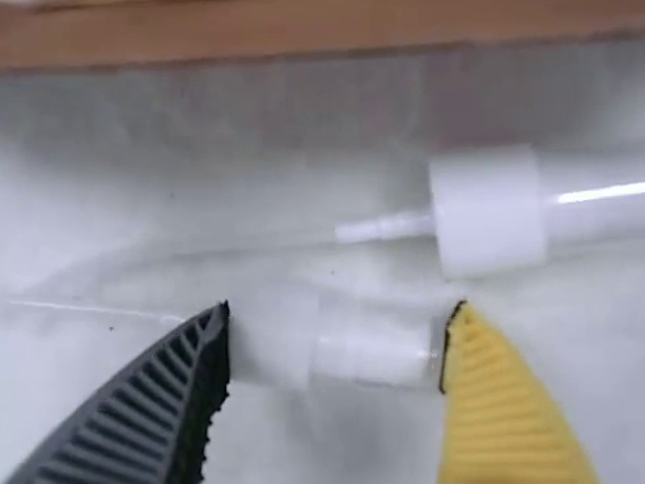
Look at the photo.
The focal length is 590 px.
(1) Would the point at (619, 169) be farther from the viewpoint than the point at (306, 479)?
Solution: No.
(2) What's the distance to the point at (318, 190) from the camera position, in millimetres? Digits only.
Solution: 116
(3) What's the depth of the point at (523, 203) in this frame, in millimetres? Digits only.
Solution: 99
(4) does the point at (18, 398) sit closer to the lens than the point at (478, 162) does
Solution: No.
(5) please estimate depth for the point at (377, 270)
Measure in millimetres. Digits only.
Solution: 121
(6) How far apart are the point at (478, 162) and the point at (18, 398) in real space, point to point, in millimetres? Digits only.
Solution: 123
